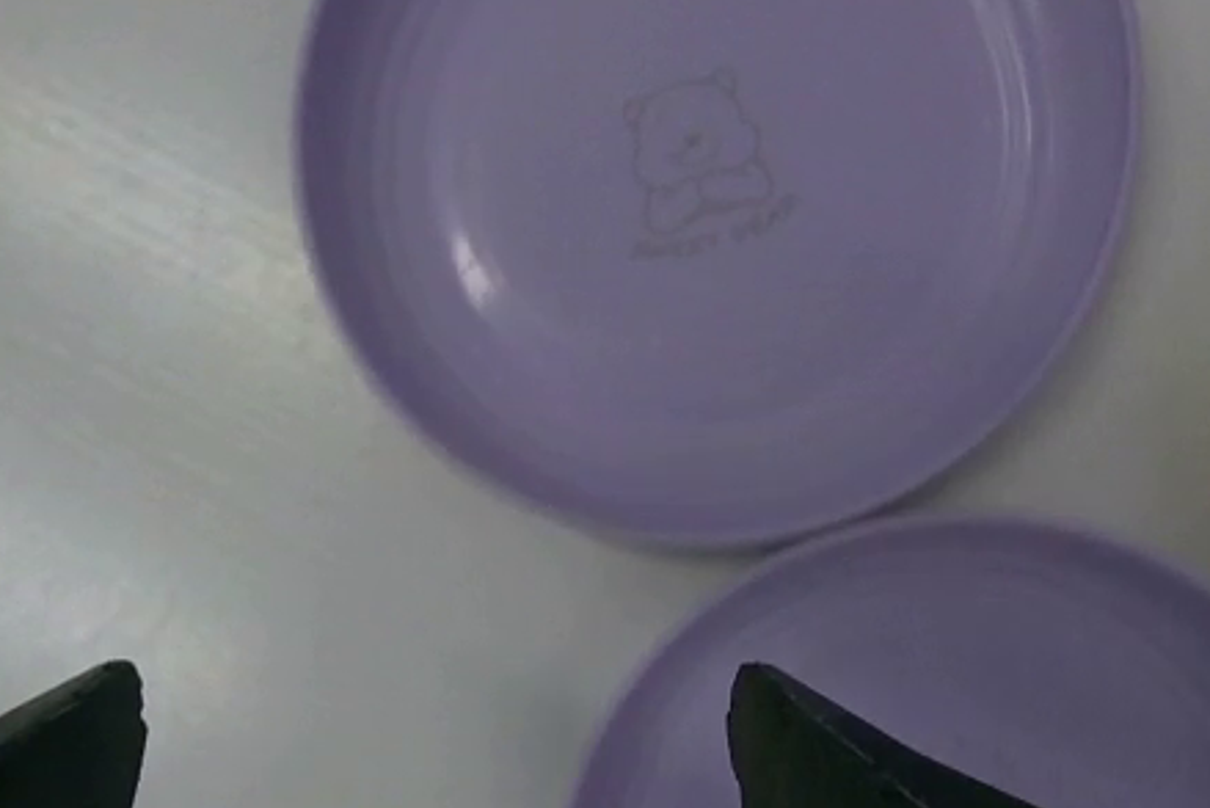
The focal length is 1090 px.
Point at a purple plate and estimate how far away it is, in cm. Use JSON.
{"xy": [712, 205], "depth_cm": 28.0}
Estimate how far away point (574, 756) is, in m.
0.299
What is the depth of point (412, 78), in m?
0.286
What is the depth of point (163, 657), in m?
0.309
